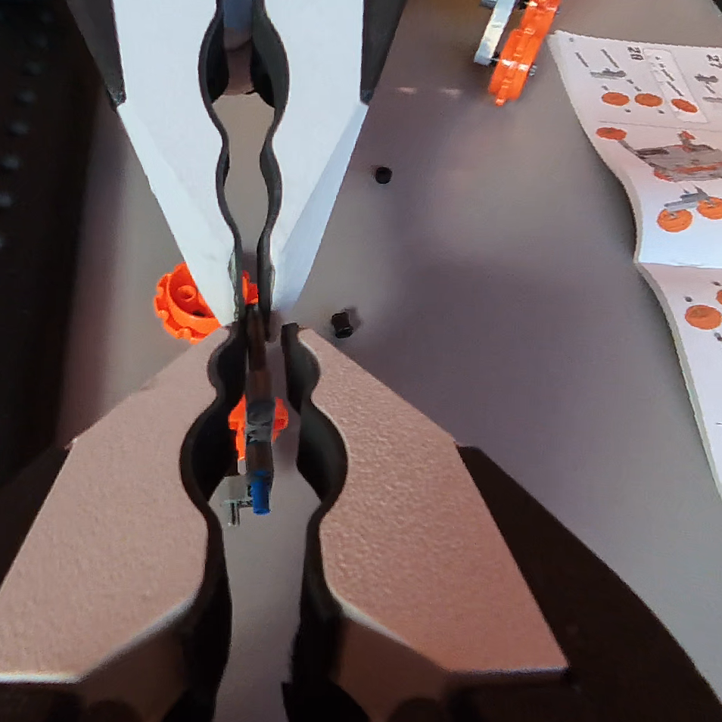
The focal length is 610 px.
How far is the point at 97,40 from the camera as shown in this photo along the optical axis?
139mm

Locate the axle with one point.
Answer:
(256, 363)

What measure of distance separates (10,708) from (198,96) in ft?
0.44

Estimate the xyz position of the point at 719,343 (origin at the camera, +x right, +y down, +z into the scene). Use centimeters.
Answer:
(14.0, -0.6, 27.3)

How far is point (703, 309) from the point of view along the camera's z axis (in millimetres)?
281

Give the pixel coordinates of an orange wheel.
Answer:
(184, 304)

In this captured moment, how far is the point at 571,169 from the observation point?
1.088ft

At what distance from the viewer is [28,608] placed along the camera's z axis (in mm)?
64

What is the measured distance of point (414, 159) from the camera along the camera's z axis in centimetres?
31.3

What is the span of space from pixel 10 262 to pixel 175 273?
0.06m

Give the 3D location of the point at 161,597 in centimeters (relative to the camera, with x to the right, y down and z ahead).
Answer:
(-2.4, 2.8, 6.8)

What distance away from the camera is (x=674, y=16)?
17.33 inches

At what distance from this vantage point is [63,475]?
8.3 centimetres

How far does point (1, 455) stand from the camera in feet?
0.55
